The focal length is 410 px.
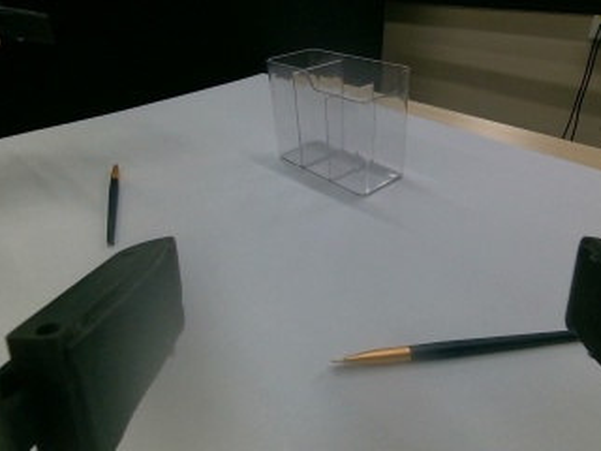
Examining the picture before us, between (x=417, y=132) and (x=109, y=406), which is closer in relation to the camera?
(x=109, y=406)

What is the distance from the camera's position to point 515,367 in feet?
0.659

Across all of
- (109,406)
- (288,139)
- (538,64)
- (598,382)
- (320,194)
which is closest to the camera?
(109,406)

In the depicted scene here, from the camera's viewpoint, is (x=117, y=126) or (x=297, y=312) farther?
(x=117, y=126)

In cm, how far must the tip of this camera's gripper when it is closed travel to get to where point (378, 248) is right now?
18.7

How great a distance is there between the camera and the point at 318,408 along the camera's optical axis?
0.197 m

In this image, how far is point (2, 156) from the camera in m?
0.504

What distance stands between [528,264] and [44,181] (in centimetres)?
45.7

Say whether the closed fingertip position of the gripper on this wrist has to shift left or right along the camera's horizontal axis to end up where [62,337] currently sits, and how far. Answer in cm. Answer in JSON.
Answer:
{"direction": "left", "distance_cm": 5.1}

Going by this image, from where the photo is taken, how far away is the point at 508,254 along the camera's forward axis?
273mm

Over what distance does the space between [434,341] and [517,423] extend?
0.057m

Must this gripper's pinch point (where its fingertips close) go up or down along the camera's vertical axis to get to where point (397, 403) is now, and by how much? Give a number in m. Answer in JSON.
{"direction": "down", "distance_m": 0.080}

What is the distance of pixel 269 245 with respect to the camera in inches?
12.28

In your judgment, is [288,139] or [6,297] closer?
[6,297]

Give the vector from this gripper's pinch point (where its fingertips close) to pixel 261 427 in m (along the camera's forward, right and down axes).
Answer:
(0.082, -0.036, 0.088)

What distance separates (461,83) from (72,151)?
4.592 feet

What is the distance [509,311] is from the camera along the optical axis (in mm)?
232

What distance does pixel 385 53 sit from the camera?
1681 mm

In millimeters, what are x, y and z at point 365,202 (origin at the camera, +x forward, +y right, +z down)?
(350, 56, -20)

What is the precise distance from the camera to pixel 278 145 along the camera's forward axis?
42.9 cm

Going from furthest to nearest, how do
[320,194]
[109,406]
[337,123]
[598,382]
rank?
[320,194] → [337,123] → [598,382] → [109,406]

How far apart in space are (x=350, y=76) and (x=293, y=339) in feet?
0.840

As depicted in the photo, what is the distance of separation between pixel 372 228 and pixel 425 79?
148.1cm

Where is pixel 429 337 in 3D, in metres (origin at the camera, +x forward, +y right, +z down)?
(0.224, 0.072, 0.063)

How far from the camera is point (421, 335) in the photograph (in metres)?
0.226

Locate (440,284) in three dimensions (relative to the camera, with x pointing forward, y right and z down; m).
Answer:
(0.257, 0.091, 0.038)

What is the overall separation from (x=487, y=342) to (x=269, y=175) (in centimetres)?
26.2
